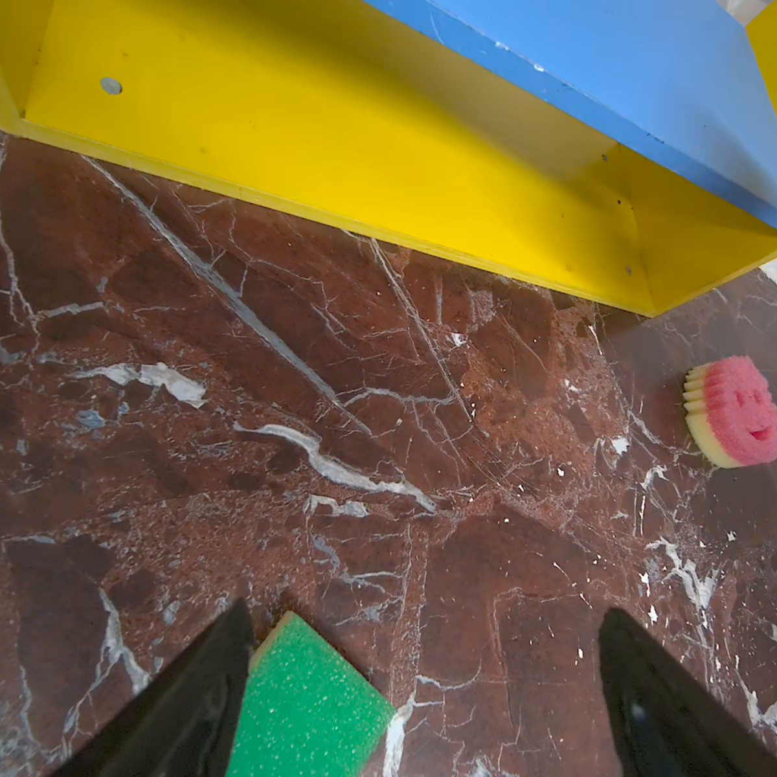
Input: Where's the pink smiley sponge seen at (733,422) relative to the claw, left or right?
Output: Right.
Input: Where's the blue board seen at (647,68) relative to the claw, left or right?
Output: Right.
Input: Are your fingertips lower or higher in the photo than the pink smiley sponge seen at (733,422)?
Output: Lower.
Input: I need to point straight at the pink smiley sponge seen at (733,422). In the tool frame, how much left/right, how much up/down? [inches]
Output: 11.6 inches right and 4.8 inches down.
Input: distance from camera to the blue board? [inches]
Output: 10.1 inches.
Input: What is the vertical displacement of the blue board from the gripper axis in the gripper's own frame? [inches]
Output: 5.1 inches up.
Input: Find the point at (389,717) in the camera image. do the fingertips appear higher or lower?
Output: Higher.
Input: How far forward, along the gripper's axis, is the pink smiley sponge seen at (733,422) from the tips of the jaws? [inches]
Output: 11.1 inches.
